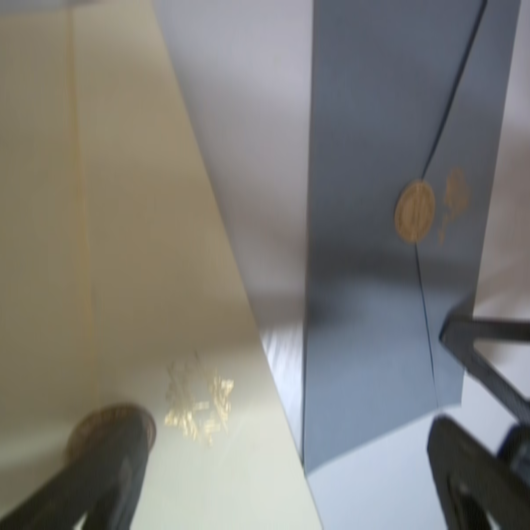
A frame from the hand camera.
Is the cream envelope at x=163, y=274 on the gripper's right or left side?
From the hand's current position, the cream envelope at x=163, y=274 is to the left.

